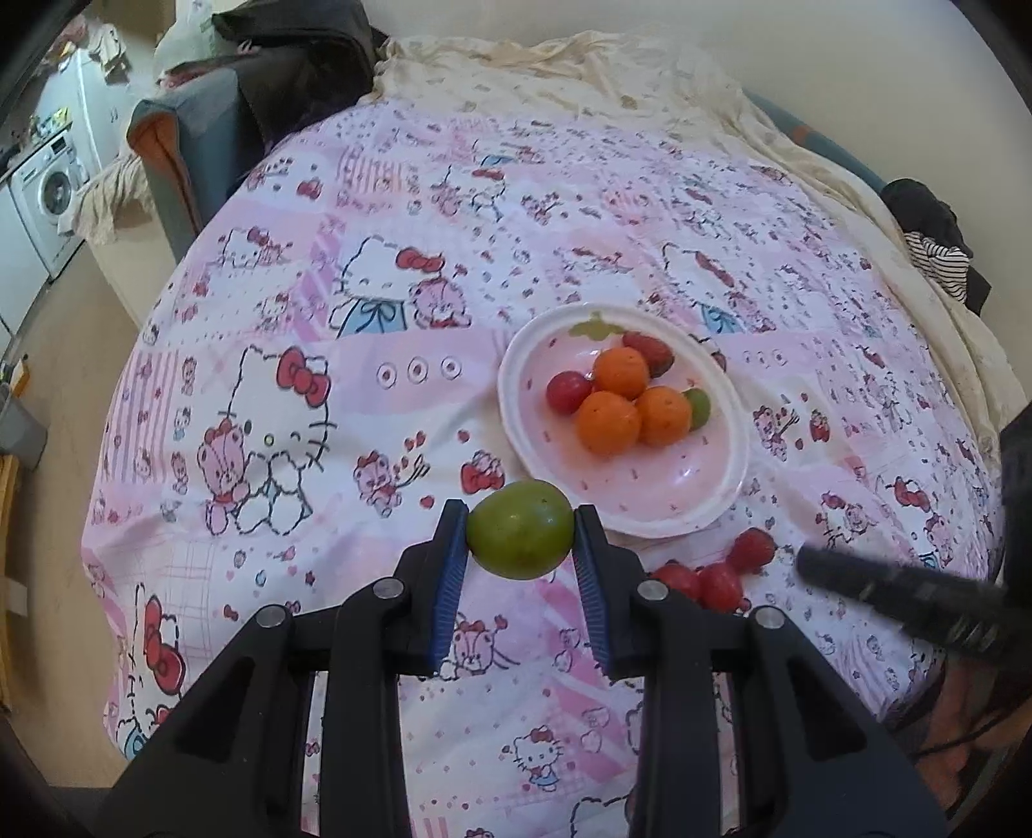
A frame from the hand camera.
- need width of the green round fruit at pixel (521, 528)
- 1.2 inches
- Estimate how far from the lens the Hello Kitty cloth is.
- 9.0 inches
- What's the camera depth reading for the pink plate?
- 10.3 inches
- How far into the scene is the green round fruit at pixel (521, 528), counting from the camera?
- 4.1 inches
